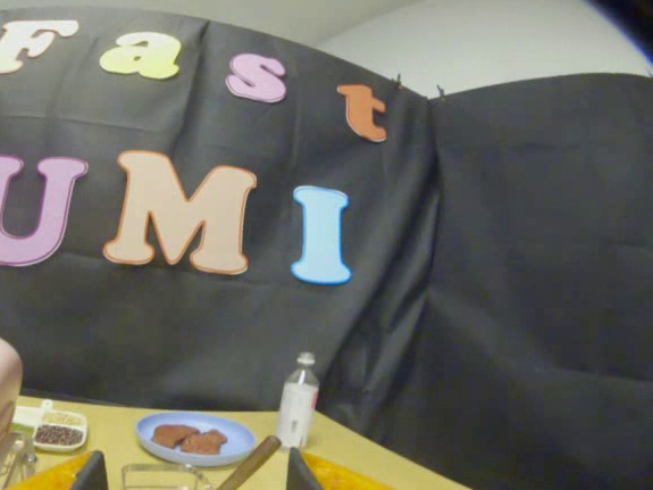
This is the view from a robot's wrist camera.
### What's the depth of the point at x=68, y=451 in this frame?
35.0 centimeters from the camera.

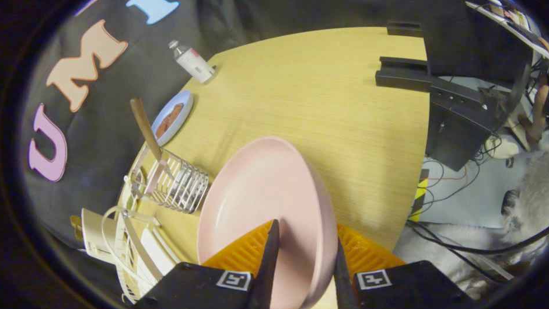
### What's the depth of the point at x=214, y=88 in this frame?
48.9 centimeters from the camera.

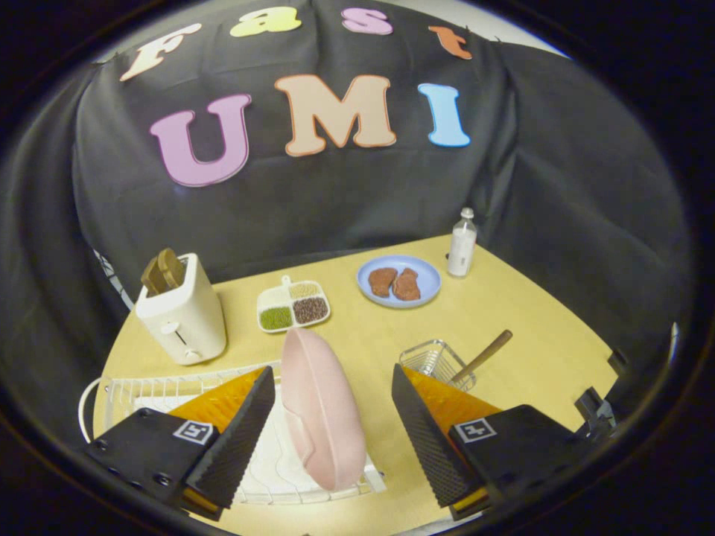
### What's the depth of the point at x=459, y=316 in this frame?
51.0 centimeters from the camera.

